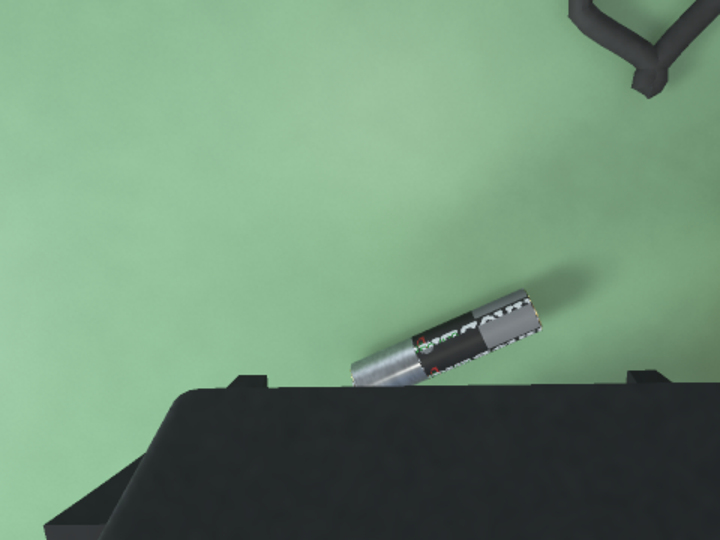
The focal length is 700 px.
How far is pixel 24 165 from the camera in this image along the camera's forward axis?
0.505 ft

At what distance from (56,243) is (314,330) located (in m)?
0.061

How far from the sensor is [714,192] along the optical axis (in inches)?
6.02

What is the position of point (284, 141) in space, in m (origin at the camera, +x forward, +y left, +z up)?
(0.151, 0.016, 0.028)

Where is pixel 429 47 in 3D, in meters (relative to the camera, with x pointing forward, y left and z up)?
(0.144, -0.014, 0.046)

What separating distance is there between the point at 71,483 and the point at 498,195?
128mm

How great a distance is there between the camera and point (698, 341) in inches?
6.49

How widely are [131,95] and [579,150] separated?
0.096 m

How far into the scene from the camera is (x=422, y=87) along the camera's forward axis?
147mm

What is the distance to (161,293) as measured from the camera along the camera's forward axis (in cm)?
16.3

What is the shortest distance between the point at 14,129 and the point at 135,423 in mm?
73

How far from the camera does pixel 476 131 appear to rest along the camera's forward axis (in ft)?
0.491

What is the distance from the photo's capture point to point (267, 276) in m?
0.161

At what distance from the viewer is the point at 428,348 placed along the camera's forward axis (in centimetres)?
15.6

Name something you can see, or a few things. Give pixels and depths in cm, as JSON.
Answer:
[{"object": "battery", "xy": [450, 344], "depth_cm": 15.5}]
